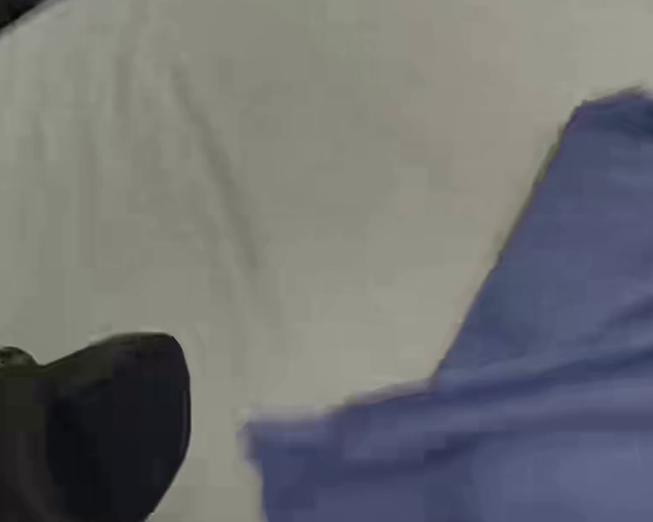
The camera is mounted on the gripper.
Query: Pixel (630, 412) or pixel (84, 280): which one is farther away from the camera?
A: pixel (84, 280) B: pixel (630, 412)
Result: A
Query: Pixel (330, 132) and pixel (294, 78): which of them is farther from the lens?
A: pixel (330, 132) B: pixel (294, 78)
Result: B
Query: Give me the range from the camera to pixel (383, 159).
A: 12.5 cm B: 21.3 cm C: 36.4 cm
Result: C
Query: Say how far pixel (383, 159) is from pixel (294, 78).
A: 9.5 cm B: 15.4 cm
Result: B
